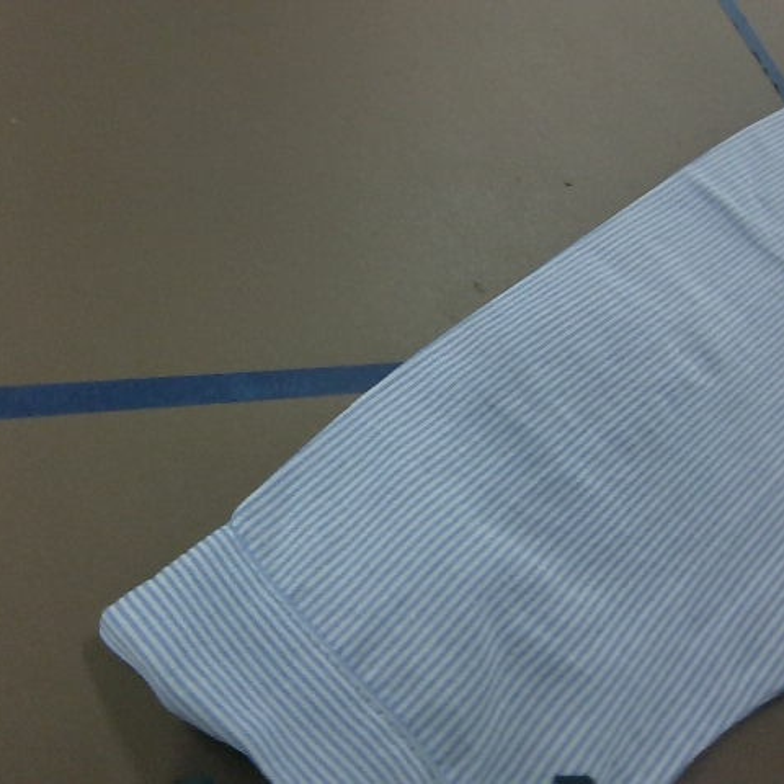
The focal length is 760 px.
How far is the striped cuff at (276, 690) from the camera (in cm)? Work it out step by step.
Physical size ≈ 3.1 cm
Edge pixels: (221, 738), (327, 648)
Apparent size = √((327 − 221)² + (738 − 648)²) = 139 px
Distance from the camera = focal length × physical size / apparent size = 760 × 3.1 / 139 = 16.9 cm
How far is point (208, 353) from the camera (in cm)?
22.5
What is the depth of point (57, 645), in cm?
18.0
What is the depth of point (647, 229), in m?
0.290
